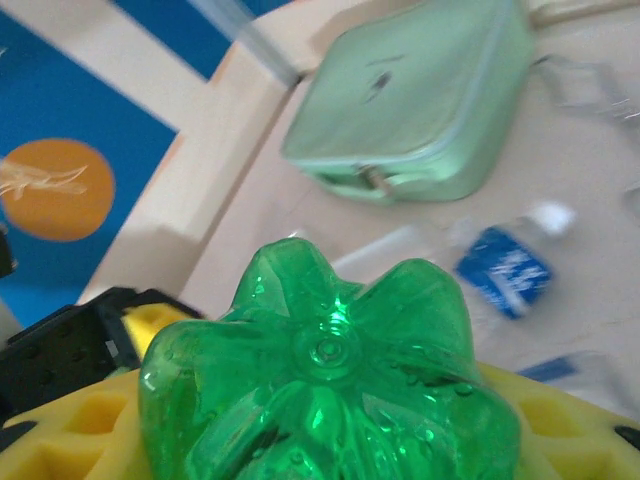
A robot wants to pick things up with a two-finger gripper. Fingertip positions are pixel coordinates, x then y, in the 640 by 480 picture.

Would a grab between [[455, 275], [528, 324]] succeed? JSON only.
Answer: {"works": true}

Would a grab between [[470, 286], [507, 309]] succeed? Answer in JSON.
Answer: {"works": false, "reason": "too_narrow"}

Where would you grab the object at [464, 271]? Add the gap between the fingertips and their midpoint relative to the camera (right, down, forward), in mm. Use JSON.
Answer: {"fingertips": [[470, 241], [521, 333]], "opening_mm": 90, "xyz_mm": [138, 34, 309]}

